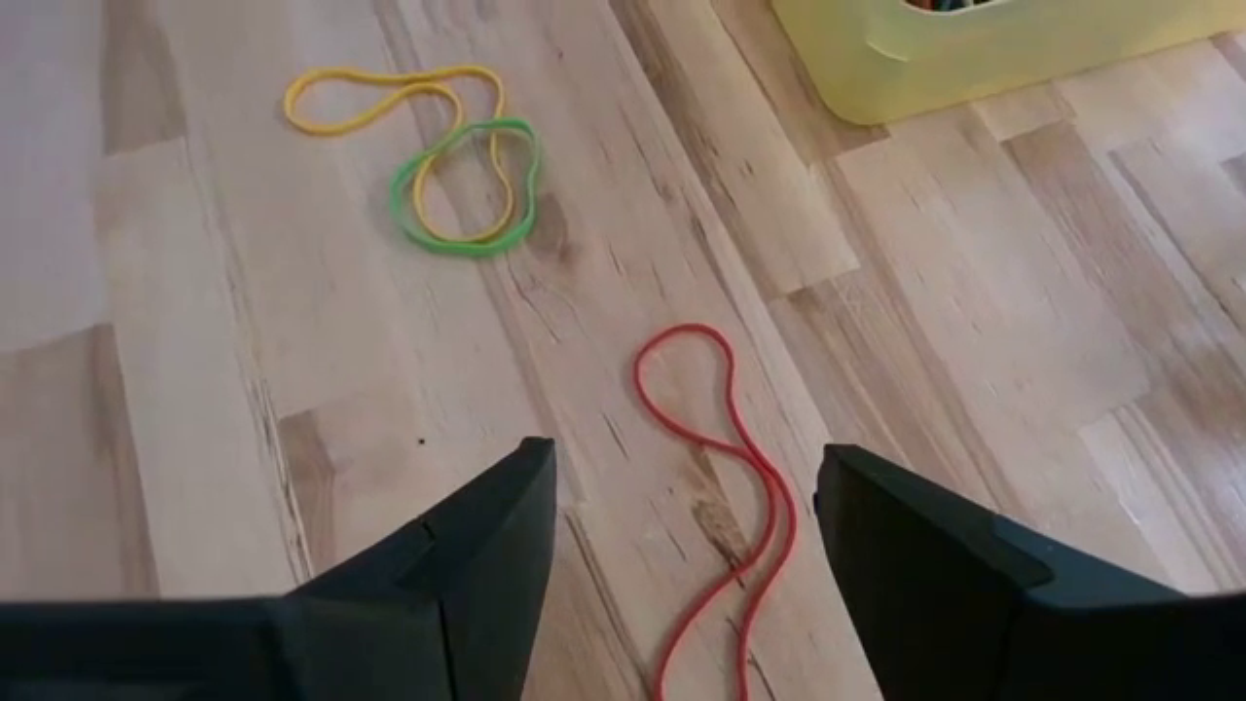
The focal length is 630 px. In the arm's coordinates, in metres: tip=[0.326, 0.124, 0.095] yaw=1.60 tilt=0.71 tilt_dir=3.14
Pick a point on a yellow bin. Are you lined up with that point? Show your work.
Yellow bin: pixel (902, 59)
Spot straight below the gripper: (660, 516)
Offset right in the image ≈ 0.085 m
Offset up in the image ≈ 0.153 m
Image right, in the arm's axes = (cos(yaw), sin(yaw)) = (cos(1.60), sin(1.60)) = (-0.029, 1.000)
Image up, in the arm's axes = (-sin(yaw), cos(yaw)) = (-1.000, -0.029)
Move = offset right × image right + offset up × image up = 0.085 × (-0.029, 1.000) + 0.153 × (-1.000, -0.029) = (-0.155, 0.081) m
Goal = tip + move = (0.326, 0.124) + (-0.155, 0.081) = (0.171, 0.205) m
Length of the move = √((-0.155)² + 0.081²) = 0.175 m
Lined up (within 0.02 m)? 0.175 ≥ 0.02, so no
